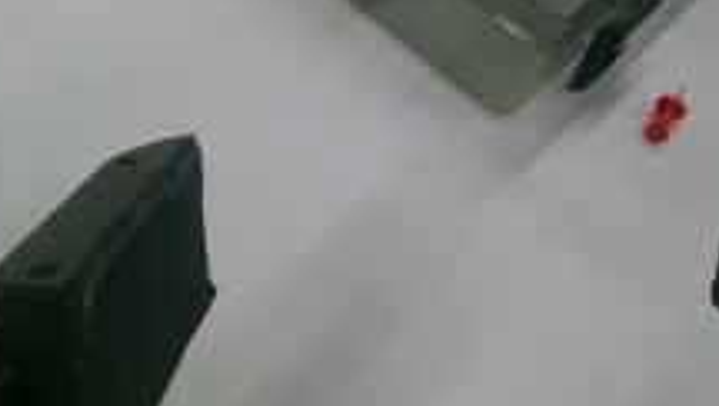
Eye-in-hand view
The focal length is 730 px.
camera-to-pixel 490,257 distance: 17.9 cm.
camera-to-pixel 554,224 distance: 18.7 cm.
camera-to-pixel 421,261 distance: 17.5 cm.
camera-to-pixel 144,94 distance: 18.6 cm.
camera-to-pixel 697,144 distance: 21.0 cm.
